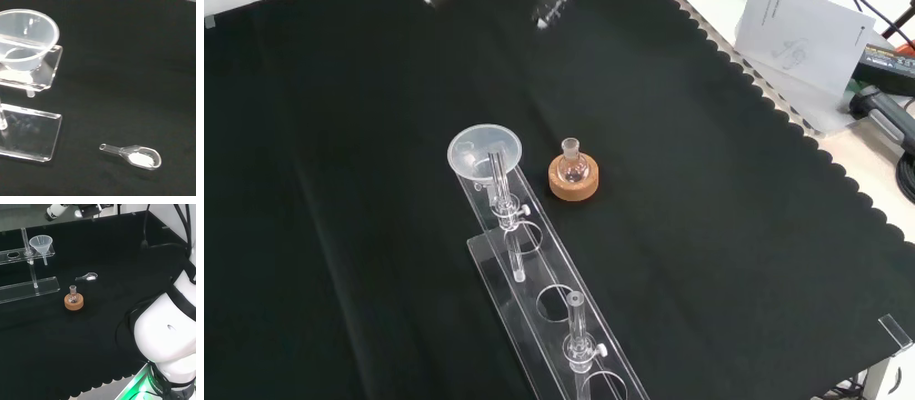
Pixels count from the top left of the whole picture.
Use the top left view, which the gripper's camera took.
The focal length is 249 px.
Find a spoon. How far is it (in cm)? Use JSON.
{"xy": [137, 155], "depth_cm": 43.9}
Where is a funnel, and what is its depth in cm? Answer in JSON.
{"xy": [18, 38], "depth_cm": 32.5}
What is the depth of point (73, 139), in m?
0.46
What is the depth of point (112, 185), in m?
0.41
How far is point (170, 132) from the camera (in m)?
0.49
